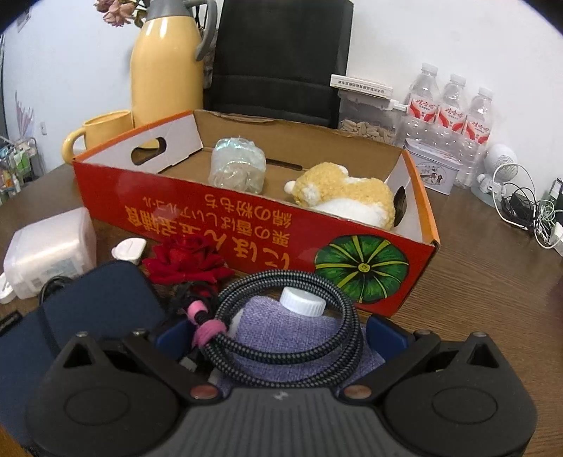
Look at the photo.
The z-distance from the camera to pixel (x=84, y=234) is 0.16 metres.
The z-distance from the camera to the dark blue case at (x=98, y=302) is 0.12 metres.
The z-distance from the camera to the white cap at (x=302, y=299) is 0.16 metres.
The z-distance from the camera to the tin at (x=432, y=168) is 0.38 metres.
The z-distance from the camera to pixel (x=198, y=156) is 0.37 metres.
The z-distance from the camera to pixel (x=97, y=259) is 0.19 metres.
